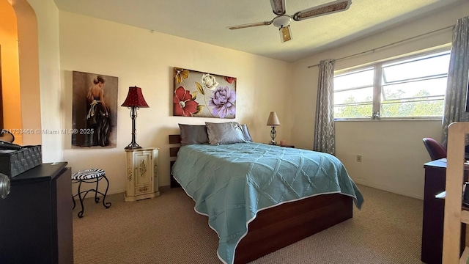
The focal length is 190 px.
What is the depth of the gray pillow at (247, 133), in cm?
352.0
